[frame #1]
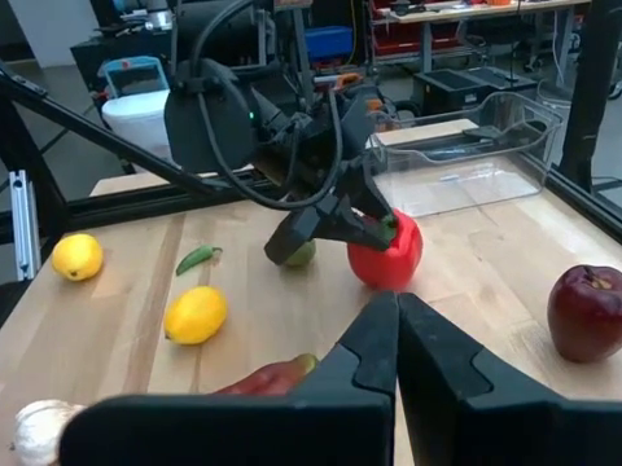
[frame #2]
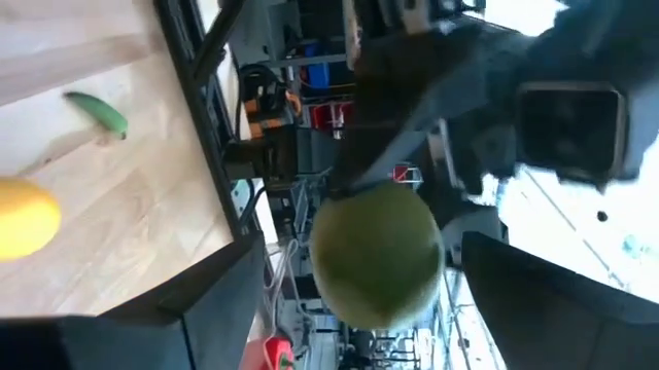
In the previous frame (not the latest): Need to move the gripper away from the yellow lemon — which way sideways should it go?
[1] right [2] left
[1]
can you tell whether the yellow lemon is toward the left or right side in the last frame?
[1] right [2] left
[2]
